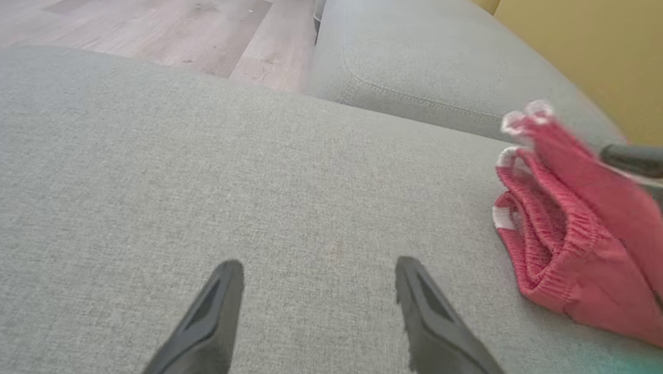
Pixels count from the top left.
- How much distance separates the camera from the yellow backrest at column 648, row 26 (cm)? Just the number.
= 82.2
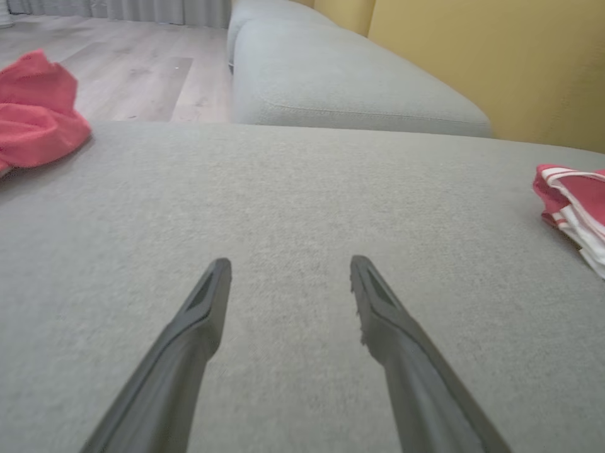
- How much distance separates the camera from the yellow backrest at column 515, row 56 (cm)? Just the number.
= 71.6
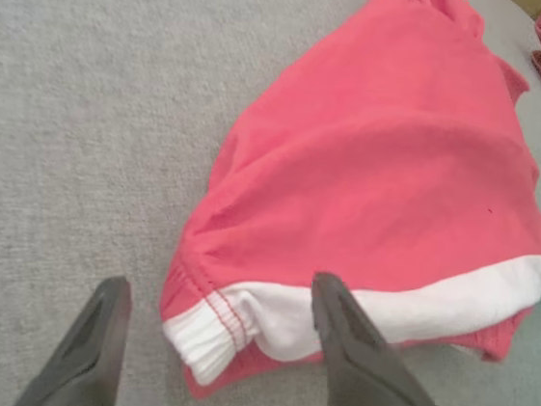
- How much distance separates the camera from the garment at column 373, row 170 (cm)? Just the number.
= 19.6
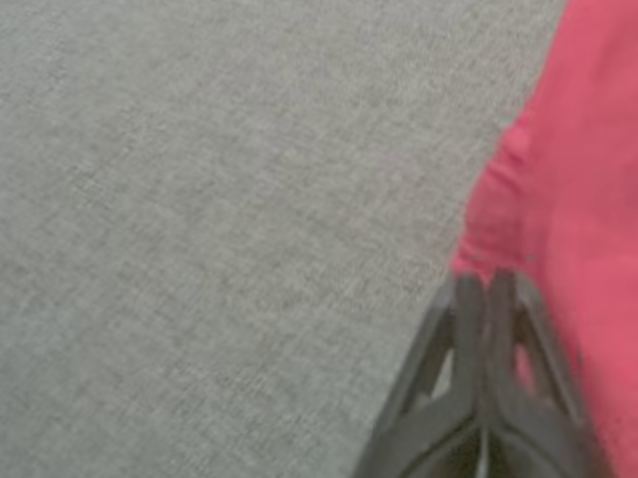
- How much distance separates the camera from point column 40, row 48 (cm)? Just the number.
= 25.8
